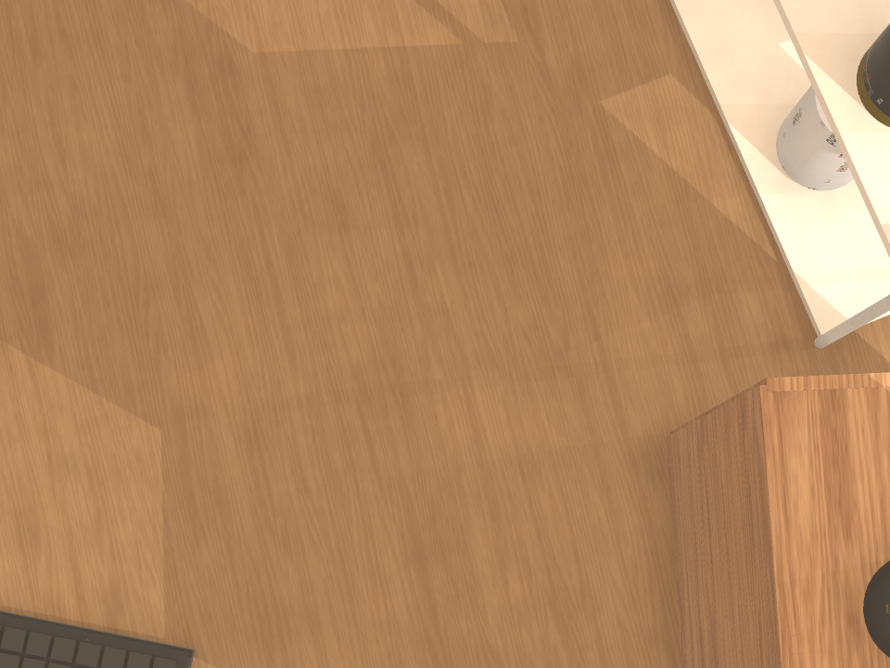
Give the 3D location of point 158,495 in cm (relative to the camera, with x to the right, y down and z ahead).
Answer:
(-21.8, 12.3, 114.2)

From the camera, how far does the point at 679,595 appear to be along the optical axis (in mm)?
1123

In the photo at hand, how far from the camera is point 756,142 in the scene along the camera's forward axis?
117.4cm

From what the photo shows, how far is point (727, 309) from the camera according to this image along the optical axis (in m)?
1.16

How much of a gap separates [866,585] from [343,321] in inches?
19.53

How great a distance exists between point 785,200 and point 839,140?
0.21 meters

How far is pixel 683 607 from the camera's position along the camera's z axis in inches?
43.46

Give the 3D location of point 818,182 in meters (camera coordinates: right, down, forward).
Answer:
(0.285, -0.116, 1.141)

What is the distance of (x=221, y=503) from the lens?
3.743ft

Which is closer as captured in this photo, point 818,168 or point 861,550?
point 861,550

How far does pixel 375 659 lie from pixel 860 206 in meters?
0.51

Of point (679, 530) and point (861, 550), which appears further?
point (679, 530)

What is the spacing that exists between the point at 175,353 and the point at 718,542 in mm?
450

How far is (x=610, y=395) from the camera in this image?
45.44 inches

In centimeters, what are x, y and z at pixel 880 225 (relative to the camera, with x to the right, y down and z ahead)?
(27.5, -6.8, 94.6)

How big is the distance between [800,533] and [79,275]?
619mm

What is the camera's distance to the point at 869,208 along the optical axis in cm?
95.3

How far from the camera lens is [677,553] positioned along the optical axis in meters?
1.12

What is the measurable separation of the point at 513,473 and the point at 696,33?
1.239 ft

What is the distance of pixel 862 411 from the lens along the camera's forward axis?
81.1 centimetres
